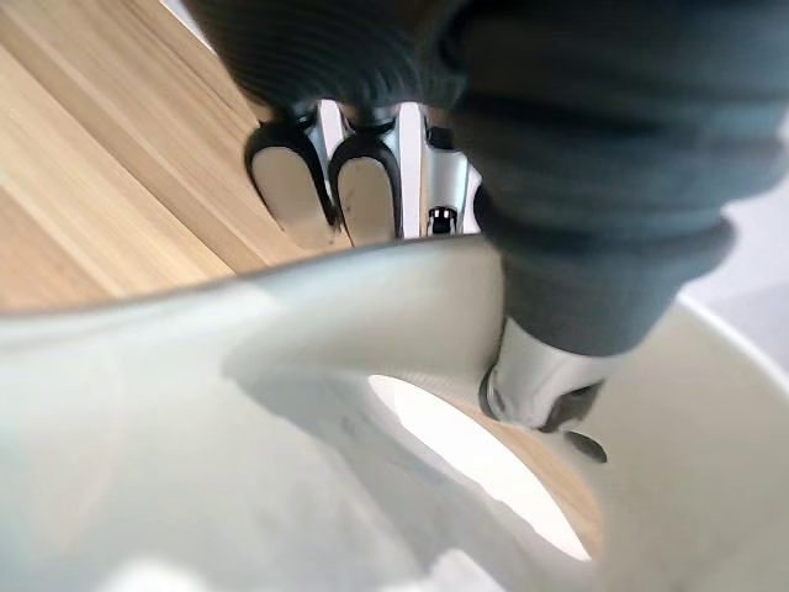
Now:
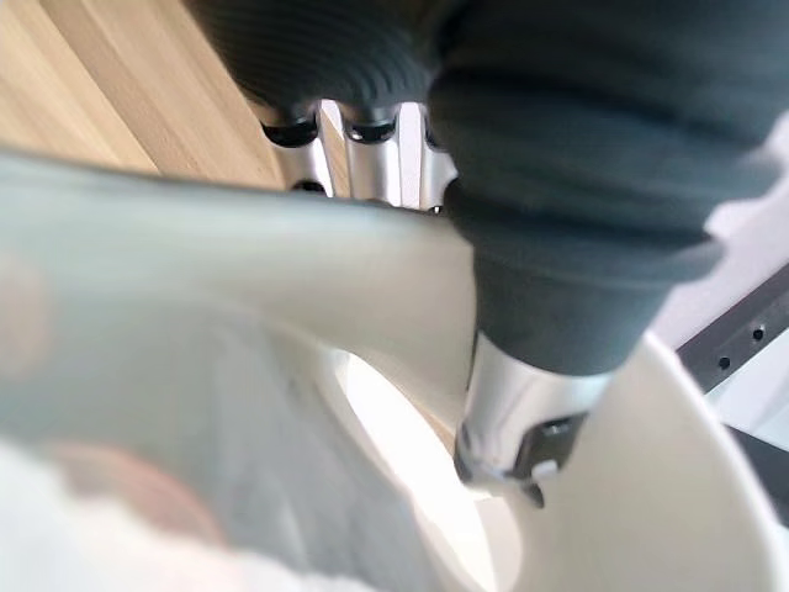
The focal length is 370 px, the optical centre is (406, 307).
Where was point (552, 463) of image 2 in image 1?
on the gripper
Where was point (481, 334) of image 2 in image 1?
on the gripper
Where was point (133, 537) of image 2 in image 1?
out of view
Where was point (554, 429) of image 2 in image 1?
on the gripper
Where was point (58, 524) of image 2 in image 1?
out of view
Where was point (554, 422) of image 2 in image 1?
on the gripper
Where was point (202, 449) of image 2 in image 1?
out of view
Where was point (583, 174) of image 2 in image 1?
on the gripper
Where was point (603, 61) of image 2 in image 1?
on the gripper
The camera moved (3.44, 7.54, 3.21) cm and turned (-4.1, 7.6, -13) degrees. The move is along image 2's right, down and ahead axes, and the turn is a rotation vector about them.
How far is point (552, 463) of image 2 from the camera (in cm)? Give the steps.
Same point in image 1: it moves with the camera, so can't triangulate
Depth by eye ~ 7.2 cm
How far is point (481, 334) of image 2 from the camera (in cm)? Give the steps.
Same point in image 1: it moves with the camera, so can't triangulate
Depth by eye ~ 6.3 cm
